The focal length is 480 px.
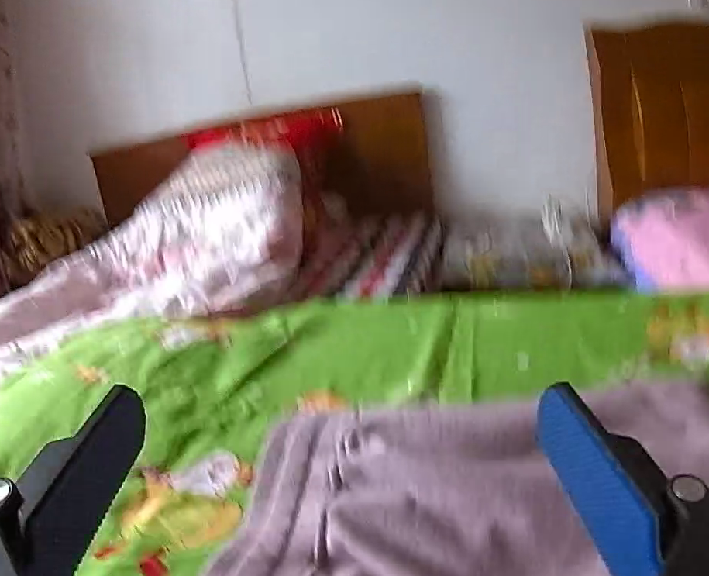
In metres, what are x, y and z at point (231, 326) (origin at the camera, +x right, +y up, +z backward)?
(-0.164, -0.053, -0.628)

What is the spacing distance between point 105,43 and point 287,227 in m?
1.375

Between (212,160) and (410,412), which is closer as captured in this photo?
(410,412)

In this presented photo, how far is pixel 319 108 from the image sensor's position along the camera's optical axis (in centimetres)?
163.6

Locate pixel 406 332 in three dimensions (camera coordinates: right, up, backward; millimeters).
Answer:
(62, -53, -568)

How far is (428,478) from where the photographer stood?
0.834ft

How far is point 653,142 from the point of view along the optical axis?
1282 millimetres

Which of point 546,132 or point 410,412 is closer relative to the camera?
point 410,412

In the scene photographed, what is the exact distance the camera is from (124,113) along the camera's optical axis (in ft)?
6.043

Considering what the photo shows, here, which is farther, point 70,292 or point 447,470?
point 70,292

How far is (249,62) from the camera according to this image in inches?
65.07

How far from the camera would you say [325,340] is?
0.576 metres

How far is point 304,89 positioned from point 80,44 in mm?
1153

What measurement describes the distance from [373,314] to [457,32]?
4.170 ft

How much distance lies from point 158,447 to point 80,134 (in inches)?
81.85

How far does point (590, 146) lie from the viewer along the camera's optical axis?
1.492m

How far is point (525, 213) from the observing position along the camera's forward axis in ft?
5.380

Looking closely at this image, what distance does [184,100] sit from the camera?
5.797ft

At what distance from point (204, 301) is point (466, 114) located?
1099 millimetres

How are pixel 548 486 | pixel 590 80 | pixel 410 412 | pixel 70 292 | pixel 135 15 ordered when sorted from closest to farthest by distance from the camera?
pixel 548 486 → pixel 410 412 → pixel 70 292 → pixel 590 80 → pixel 135 15

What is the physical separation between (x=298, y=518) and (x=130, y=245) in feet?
4.606

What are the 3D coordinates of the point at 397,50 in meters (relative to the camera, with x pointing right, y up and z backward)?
(0.156, 0.824, -1.526)

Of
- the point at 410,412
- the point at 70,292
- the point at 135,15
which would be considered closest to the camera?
the point at 410,412
